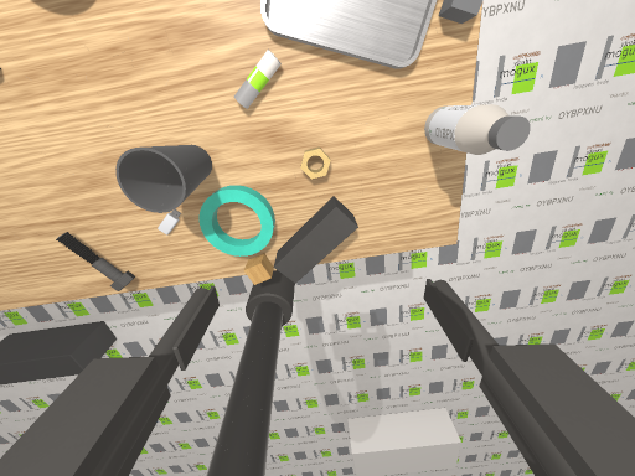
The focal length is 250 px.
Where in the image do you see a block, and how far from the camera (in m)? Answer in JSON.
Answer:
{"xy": [315, 239], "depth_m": 0.376}

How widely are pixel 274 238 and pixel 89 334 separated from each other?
1619mm

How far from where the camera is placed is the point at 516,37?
36.09 inches

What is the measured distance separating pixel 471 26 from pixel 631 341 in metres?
2.528

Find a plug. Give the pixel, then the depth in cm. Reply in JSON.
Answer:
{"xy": [169, 222], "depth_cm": 40.7}

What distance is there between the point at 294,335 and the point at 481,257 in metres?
1.165

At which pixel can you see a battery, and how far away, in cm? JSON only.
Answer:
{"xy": [257, 79], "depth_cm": 31.0}

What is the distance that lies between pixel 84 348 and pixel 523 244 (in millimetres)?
2397

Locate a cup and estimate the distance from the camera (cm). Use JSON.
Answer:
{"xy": [160, 177], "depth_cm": 32.9}

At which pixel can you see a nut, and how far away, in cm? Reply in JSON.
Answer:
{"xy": [315, 171], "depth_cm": 37.0}

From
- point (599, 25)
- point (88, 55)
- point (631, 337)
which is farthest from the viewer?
point (631, 337)

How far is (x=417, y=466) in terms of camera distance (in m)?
1.907

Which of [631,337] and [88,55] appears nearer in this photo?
[88,55]

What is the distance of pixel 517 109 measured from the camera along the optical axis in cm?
102.4

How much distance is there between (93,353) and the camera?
1.391 metres

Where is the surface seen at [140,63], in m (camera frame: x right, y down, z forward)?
(-0.223, -0.220, 0.317)

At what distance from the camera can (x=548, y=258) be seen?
1357 millimetres

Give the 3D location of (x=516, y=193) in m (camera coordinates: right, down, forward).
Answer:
(0.941, -0.208, 1.187)

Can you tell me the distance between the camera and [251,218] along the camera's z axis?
41.5 cm

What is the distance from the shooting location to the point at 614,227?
1280 millimetres

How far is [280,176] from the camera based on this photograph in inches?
15.16

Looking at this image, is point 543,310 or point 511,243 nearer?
point 511,243

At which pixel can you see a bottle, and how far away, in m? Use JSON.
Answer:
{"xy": [476, 128], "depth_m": 0.255}
